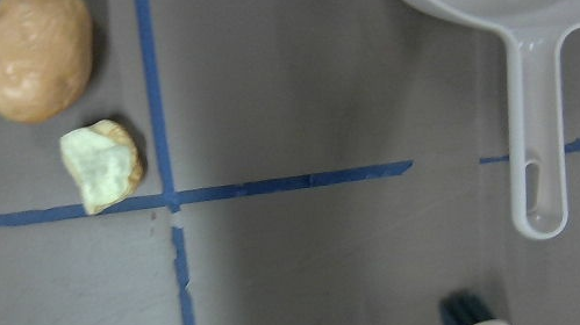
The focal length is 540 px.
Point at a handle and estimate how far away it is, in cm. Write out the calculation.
Location: (532, 51)
Opposite edges: (535, 30), (538, 238)
Apparent size = √((538 - 535)² + (238 - 30)²) = 208 px
Actual size ≈ 13.5 cm
Distance = focal length · actual size / apparent size = 540 · 13.5 / 208 = 35.0 cm
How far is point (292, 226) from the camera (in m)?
0.417
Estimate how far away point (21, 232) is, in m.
0.407
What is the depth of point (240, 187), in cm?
40.9
